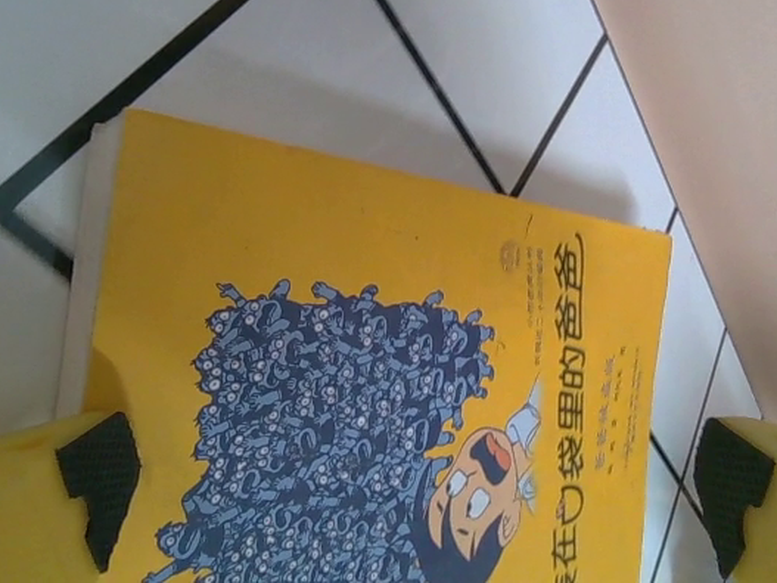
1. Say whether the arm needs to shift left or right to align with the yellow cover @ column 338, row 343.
left
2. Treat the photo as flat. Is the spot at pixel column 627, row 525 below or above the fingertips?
below
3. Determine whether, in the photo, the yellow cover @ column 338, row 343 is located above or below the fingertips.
above
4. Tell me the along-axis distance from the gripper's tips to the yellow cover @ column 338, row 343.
0.032 metres
